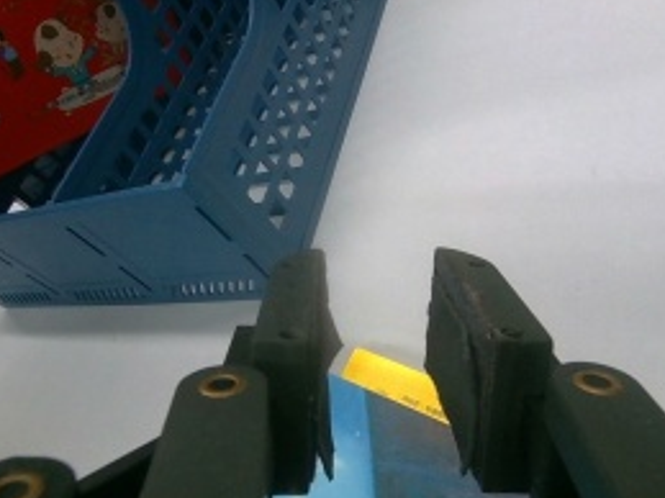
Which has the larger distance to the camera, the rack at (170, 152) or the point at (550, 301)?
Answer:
The rack at (170, 152)
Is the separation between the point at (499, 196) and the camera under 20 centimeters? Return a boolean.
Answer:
False
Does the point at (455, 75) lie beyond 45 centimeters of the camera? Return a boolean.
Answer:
False
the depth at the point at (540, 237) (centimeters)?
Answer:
Around 23.6 centimeters
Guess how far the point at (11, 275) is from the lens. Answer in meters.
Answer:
Around 0.336 meters
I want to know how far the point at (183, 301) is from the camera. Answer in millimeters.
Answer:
Around 311 millimeters
